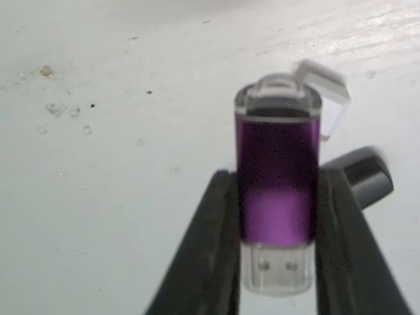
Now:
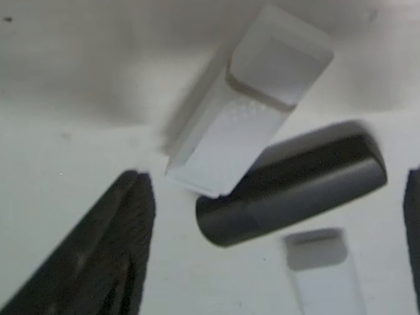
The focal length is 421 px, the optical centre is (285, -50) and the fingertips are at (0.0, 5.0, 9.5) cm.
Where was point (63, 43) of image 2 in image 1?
[182, 105]
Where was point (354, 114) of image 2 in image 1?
[368, 142]
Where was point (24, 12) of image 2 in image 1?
[159, 87]
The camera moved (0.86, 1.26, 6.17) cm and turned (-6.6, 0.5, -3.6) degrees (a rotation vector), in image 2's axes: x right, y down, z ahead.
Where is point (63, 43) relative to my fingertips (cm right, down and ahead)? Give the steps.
Same point in image 1: (182, 105)
Lens distortion: small
Without the rotation = (182, 105) rotated by (6.6, -0.5, 3.6) degrees = (174, 46)
Shift in x = 174 − 63 = 111 px
Pixels from centre = 174 − 285 = -111 px
Depth = (focal length × move right − pixels from centre × move ahead) ÷ shift = (421 × 0.86 − (-111) × 6.17) ÷ 111 = (362.06 − (-684.87)) ÷ 111 = 1046.93 ÷ 111 = 9.4 cm
Right of the camera = (x − centre x) × depth ÷ focal length = (63 − 285) × 9.4 ÷ 421 = -5.0 cm
Down from the camera = (y − centre y) × depth ÷ focal length = (43 − (-50)) × 9.4 ÷ 421 = 2.1 cm
Offset = (right, down, depth) − fingertips = (-5.0, 2.1, 9.4) − (0.0, 5.0, 9.5) = (-5.0, -2.9, -0.1) cm
Is that point where the fingertips would close? no
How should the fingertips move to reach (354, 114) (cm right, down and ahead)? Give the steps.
Same point in image 1: (368, 142)
Lens distortion: small, but non-square pixels can throw off triangulation
Estimated depth ≈ 10.9 cm
Right of the camera ≈ 1.8 cm
Down from the camera ≈ 4.0 cm
Offset = (right, down, depth) − fingertips = (1.8, 4.0, 10.9) − (0.0, 5.0, 9.5) = (1.8, -1.0, 1.4) cm
Is that point where the fingertips would close? no
